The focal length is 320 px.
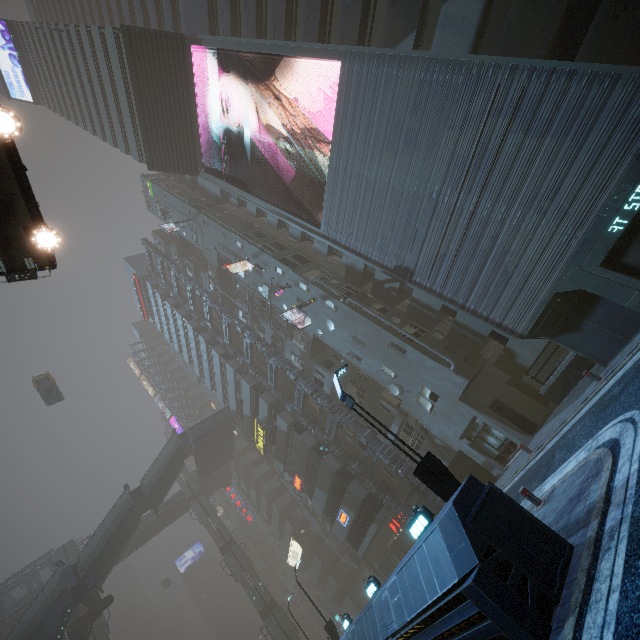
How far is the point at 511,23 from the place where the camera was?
41.2 feet

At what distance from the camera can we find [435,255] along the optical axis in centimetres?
1512

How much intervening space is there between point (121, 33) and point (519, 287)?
30.0 m

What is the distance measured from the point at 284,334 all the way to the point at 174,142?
60.9 feet

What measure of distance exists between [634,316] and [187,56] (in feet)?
99.0

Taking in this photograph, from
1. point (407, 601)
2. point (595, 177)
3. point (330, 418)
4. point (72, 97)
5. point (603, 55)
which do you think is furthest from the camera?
point (72, 97)

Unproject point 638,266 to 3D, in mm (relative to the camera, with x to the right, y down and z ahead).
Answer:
(10474, -1759, 10523)

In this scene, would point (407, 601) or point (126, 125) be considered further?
point (126, 125)

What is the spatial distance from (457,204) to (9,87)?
65.7 metres

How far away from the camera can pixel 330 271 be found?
2662 cm

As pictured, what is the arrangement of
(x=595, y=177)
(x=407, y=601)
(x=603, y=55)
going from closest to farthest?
(x=407, y=601) < (x=595, y=177) < (x=603, y=55)

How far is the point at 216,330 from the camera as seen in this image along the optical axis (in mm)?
37938

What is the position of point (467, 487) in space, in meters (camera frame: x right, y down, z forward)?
(3.08, 3.49, 6.68)

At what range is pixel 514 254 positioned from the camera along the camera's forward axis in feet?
41.8

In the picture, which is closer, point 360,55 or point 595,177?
point 595,177

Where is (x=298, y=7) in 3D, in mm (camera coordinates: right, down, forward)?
(-1294, -18814, 19266)

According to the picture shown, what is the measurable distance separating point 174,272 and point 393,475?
3270 centimetres

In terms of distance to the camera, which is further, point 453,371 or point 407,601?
point 453,371

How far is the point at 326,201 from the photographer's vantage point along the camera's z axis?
18656 mm

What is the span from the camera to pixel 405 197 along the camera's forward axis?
1512 cm

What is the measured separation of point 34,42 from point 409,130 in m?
50.9

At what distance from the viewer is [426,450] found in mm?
22438

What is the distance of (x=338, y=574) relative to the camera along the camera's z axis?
4231 centimetres
